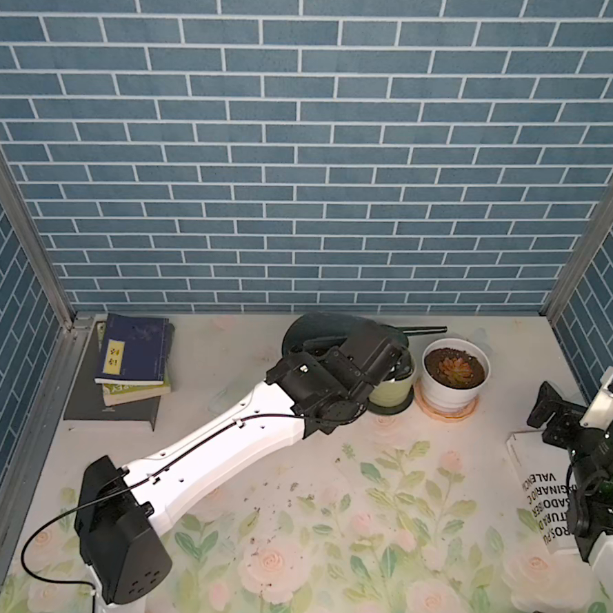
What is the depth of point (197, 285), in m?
1.21
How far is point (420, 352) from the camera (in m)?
1.01
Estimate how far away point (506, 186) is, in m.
1.01
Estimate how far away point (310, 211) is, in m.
1.04
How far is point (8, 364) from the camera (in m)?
1.03
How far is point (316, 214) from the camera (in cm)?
105.0
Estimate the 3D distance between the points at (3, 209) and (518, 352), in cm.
114.8
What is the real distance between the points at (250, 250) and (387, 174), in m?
0.33
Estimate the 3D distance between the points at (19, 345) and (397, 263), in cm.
83.8
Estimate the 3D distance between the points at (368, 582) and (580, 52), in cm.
93.4
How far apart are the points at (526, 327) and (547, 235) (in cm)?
23.1
